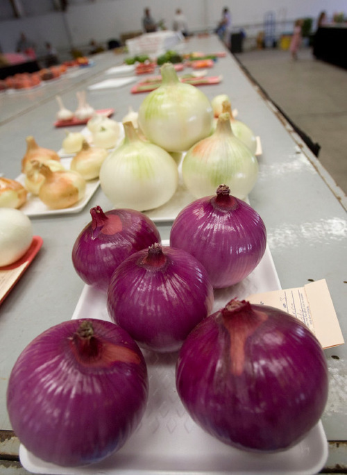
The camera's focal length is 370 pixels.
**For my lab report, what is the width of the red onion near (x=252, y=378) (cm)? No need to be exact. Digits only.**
11

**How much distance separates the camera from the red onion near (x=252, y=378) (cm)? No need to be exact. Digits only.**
25

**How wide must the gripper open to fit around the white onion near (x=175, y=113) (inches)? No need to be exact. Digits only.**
5

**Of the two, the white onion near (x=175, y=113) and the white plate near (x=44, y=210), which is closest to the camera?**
white onion

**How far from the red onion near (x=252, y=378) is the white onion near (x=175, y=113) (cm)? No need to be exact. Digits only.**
37

